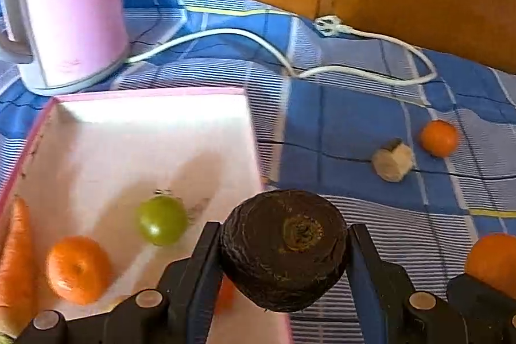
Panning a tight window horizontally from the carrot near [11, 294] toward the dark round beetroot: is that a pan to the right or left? Right
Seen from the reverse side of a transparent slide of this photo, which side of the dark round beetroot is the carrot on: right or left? Right
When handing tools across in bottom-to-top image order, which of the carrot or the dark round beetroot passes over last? The dark round beetroot
